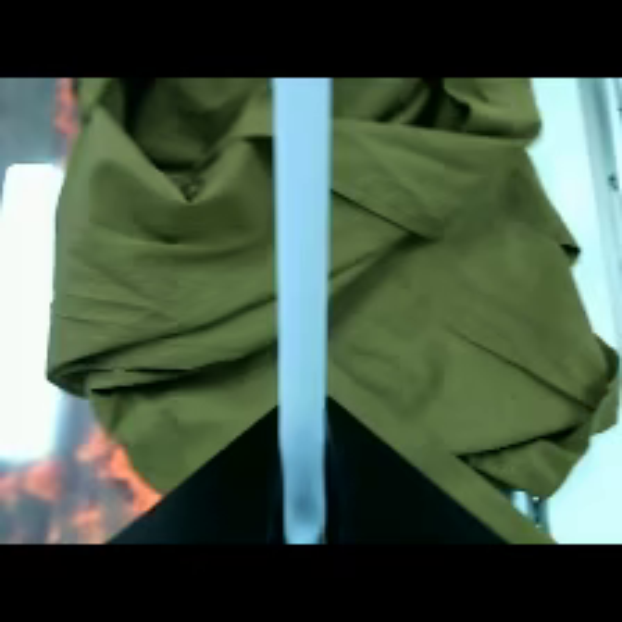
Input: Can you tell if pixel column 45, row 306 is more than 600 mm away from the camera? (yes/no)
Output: No
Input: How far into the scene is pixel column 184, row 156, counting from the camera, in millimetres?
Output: Around 448 mm.
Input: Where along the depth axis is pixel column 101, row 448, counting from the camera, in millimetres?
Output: I'd say 413 mm.
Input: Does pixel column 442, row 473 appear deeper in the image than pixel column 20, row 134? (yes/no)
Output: No
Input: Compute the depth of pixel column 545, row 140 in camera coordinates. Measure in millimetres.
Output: Maybe 487 mm.
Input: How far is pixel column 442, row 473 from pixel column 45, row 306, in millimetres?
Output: It's about 276 mm.
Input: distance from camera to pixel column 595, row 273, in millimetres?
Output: The camera is 460 mm from pixel column 595, row 273.
